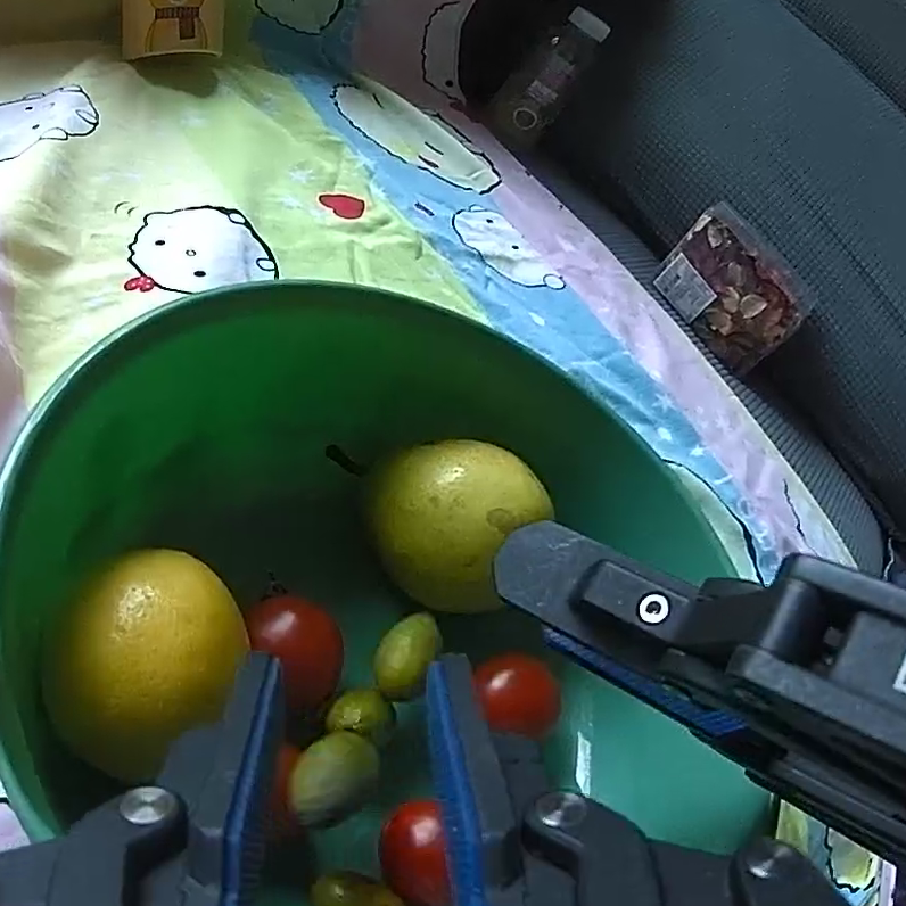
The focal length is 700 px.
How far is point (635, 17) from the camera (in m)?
0.555
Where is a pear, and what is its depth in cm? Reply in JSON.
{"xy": [443, 519], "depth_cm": 20.5}
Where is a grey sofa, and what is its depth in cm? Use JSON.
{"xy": [875, 132], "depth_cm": 49.3}
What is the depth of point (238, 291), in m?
0.174
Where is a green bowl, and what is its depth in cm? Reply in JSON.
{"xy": [181, 371], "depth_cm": 18.0}
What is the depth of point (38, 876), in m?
0.068
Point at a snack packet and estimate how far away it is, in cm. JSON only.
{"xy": [739, 291], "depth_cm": 49.9}
